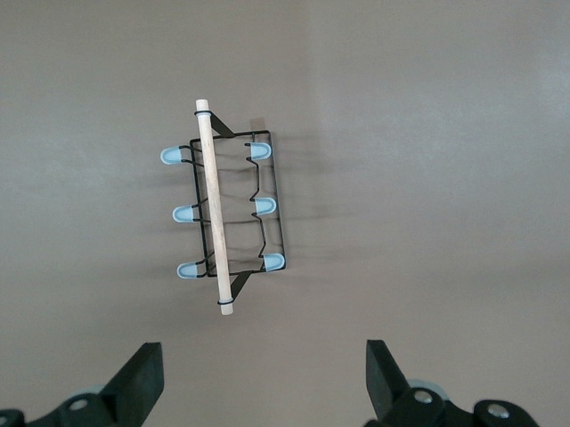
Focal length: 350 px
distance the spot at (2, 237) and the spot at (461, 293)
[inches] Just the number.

30.7

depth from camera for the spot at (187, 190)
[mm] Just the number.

569

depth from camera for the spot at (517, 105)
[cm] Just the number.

54.7

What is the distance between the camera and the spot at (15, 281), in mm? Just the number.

587

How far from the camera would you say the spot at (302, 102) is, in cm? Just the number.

55.5

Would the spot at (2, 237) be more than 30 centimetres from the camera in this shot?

Yes

